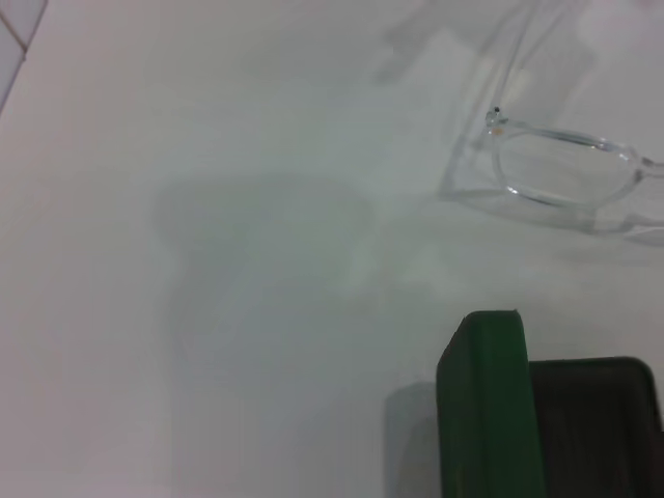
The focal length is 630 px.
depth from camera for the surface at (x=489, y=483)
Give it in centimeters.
Approx. 18.1 cm
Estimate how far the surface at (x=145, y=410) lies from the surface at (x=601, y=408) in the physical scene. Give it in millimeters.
Approx. 188 mm
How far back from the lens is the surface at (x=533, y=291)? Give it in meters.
Approx. 0.283 m
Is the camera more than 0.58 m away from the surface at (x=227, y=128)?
No
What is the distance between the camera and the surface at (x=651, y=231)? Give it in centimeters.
Approx. 28.9 cm
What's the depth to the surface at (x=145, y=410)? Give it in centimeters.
Approx. 27.7 cm
